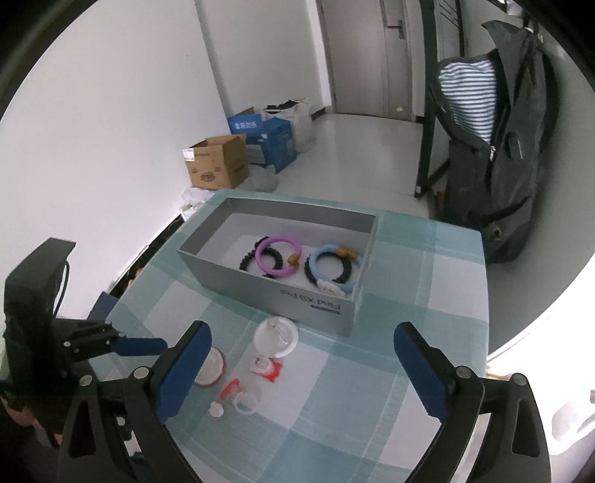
> depth from camera for the grey box near (260,288)
Report lengths in cm.
18.4
> I need to know if pixel (263,439) is closer than 10 centimetres to the camera.
Nope
> Compare pixel (234,253) with the white round badge near (275,336): which one is closer to the camera?
white round badge near (275,336)
> Looking at this photo, what's the depth of the table near (362,378), in cm?
16.3
> How far does pixel (280,78) lie from the point of view of this shot, in cm?
135.0
> In terms of distance from the camera, does pixel (331,203) exceed pixel (306,412)?
Yep
> Could you tell me how far apart the grey box near (260,288) and the table near (362,378) really are, in cm?
11.2
